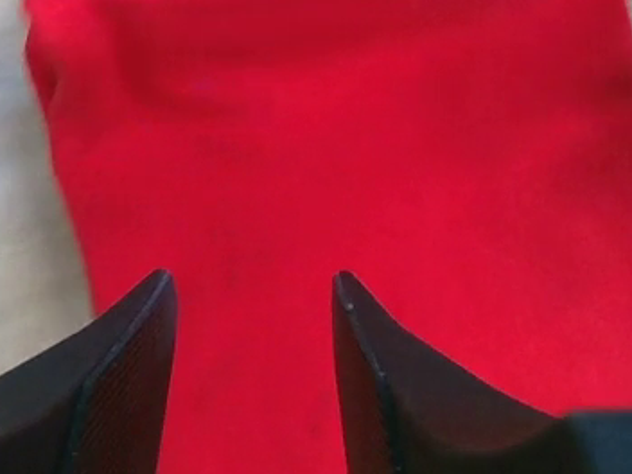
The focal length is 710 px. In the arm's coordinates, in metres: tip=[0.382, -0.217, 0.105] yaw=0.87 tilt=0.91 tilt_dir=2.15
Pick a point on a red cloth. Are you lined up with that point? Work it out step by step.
Red cloth: pixel (395, 96)
Spot straight below the gripper: (173, 244)
Offset right in the picture ≈ 0.080 m
Offset up in the picture ≈ 0.051 m
Picture right, in the arm's axes = (cos(yaw), sin(yaw)) = (cos(0.87), sin(0.87)) = (0.645, 0.764)
Picture up, in the arm's axes = (-sin(yaw), cos(yaw)) = (-0.764, 0.645)
Move = offset right * picture right + offset up * picture up = 0.080 * (0.645, 0.764) + 0.051 * (-0.764, 0.645) = (0.013, 0.094) m
New position = tip + move = (0.382, -0.217) + (0.013, 0.094) = (0.395, -0.123) m
Length of the move = sqrt(0.013^2 + 0.094^2) = 0.095 m
Lined up (within 0.02 m)? 0.095 >= 0.02, so no
